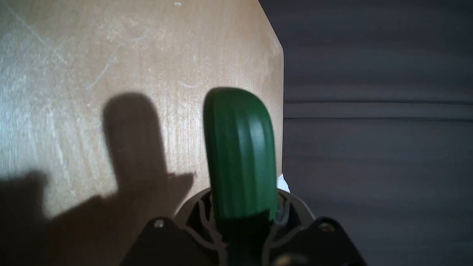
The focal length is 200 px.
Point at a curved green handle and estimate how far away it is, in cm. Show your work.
Pixel: (237, 124)
Edges: (207, 156), (274, 151)
Size in the image = √((274 - 207)² + (156 - 151)²) = 67 px
Actual size ≈ 2.8 cm
Depth = focal length × actual size / size in the image = 200 × 2.8 / 67 = 8.4 cm
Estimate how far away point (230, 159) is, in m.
0.077
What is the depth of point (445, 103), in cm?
75.0
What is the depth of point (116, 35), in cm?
7.6
